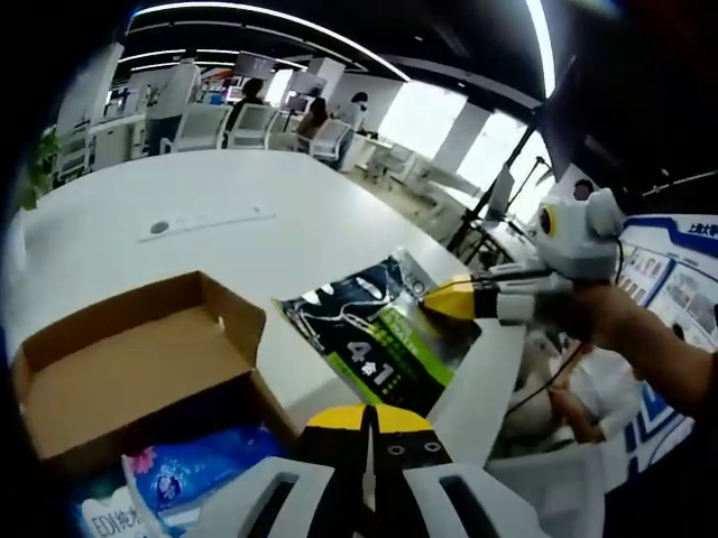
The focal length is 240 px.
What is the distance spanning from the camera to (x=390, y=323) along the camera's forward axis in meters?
0.177

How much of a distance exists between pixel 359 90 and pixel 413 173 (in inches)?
100.38

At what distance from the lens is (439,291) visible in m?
0.200

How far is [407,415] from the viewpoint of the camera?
96mm

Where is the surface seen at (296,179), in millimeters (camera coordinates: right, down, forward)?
(-234, -359, 656)

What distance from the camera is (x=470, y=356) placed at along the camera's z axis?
0.383 metres

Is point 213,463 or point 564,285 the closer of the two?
point 213,463

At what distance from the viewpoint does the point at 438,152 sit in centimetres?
380.2

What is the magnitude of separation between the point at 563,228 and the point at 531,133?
832 millimetres

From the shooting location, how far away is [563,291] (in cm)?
13.5

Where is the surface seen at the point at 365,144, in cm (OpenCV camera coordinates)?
(-10.9, -262.4, 354.6)

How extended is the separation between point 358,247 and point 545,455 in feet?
1.621

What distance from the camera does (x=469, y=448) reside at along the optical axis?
24.4cm

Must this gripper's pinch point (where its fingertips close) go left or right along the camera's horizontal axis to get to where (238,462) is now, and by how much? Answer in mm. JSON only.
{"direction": "left", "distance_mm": 80}

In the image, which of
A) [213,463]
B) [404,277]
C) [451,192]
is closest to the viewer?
[213,463]

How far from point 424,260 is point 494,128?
429.1 cm

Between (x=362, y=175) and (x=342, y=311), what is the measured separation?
4.412 metres

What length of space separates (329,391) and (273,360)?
7.0 cm

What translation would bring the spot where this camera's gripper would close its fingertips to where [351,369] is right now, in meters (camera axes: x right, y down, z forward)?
(-0.010, -0.003, 0.021)

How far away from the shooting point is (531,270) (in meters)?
0.184

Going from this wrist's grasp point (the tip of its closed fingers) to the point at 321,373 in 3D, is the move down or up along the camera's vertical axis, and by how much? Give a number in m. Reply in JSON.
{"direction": "down", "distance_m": 0.038}

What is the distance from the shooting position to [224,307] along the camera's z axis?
175mm

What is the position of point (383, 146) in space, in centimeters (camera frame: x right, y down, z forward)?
(20.9, -264.7, 364.8)

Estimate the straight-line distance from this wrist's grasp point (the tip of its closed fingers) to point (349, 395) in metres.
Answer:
0.139

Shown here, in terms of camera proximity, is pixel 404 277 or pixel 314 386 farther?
pixel 314 386

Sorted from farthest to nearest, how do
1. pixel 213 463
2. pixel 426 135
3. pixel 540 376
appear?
pixel 426 135
pixel 540 376
pixel 213 463
